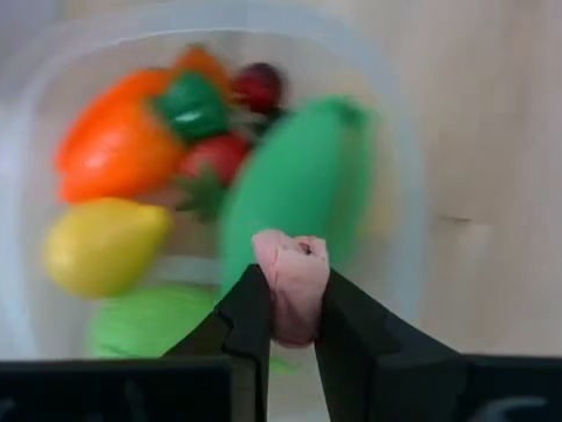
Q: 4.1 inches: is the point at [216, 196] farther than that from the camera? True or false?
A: true
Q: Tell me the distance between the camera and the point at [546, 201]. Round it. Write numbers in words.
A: nine inches
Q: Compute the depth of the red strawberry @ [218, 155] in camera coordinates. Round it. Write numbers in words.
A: seven inches
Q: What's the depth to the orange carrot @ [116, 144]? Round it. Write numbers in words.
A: seven inches
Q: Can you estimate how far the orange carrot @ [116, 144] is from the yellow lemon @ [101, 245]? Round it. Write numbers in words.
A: two inches
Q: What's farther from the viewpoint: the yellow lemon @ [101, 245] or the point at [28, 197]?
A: the point at [28, 197]
